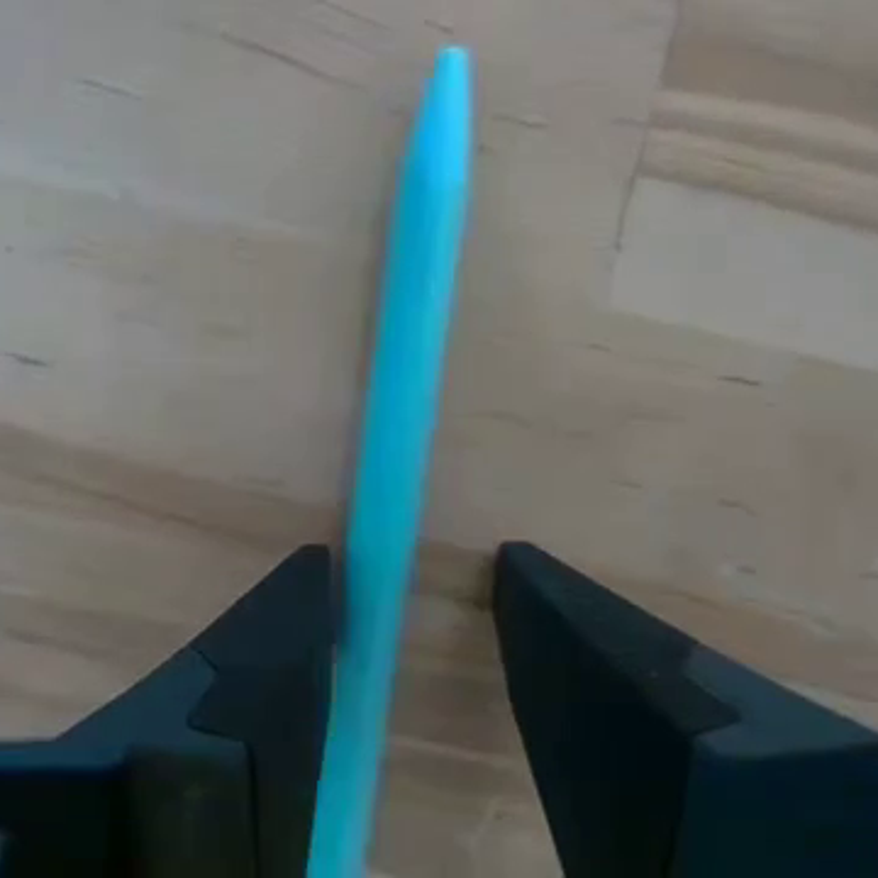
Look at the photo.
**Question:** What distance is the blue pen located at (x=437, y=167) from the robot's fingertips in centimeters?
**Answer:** 5.3 cm.

